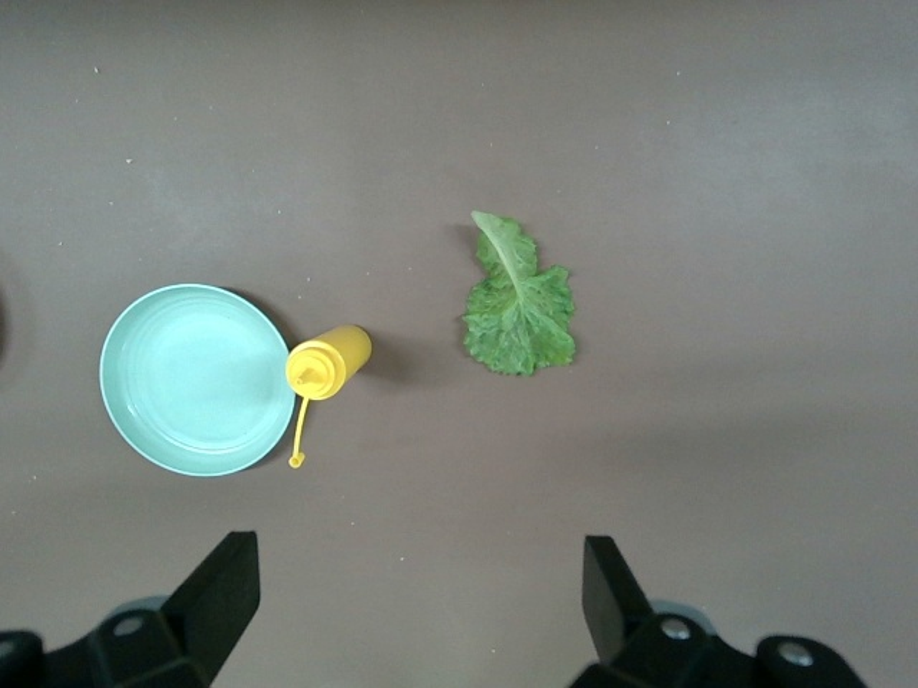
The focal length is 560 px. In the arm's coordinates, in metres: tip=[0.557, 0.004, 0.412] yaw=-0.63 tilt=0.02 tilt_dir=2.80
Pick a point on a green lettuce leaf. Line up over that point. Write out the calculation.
Green lettuce leaf: at (518, 308)
Spot straight below the gripper: (456, 355)
Gap right in the image ≈ 0.062 m
Gap up in the image ≈ 0.049 m
Image right, in the arm's axes = (cos(yaw), sin(yaw)) = (cos(-0.63), sin(-0.63)) = (0.808, -0.589)
Image up, in the arm's axes = (-sin(yaw), cos(yaw)) = (0.589, 0.808)
Move = gap right × image right + gap up × image up = 0.062 × (0.808, -0.589) + 0.049 × (0.589, 0.808) = (0.079, 0.003) m
Target = tip + move = (0.557, 0.004) + (0.079, 0.003) = (0.636, 0.007) m
Distance to move = √(0.079² + 0.003²) = 0.079 m
Lined up already (within 0.02 m)? 0.079 ≥ 0.02, so no
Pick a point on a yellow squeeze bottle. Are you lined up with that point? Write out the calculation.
Yellow squeeze bottle: at (323, 361)
Spot straight below the gripper: (456, 355)
Gap right in the image ≈ -0.098 m
Gap up in the image ≈ 0.018 m
Image right, in the arm's axes = (cos(yaw), sin(yaw)) = (cos(-0.63), sin(-0.63)) = (0.808, -0.589)
Image up, in the arm's axes = (-sin(yaw), cos(yaw)) = (0.589, 0.808)
Move = gap right × image right + gap up × image up = -0.098 × (0.808, -0.589) + 0.018 × (0.589, 0.808) = (-0.069, 0.072) m
Target = tip + move = (0.557, 0.004) + (-0.069, 0.072) = (0.488, 0.076) m
Distance to move = √((-0.069)² + 0.072²) = 0.100 m
Lined up (within 0.02 m)? 0.100 ≥ 0.02, so no
